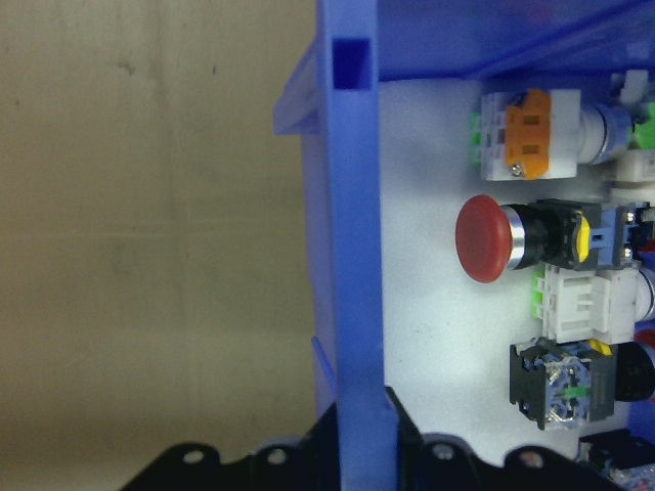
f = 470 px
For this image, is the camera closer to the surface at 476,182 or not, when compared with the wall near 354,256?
No
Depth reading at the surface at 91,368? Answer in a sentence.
I'd estimate 13.9 in.
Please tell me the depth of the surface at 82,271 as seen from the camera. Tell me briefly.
Depth: 13.3 in.
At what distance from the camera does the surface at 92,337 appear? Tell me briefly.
Looks like 13.7 in.
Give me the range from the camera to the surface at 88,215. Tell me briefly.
Roughly 13.1 in from the viewpoint.
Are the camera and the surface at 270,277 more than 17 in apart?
No
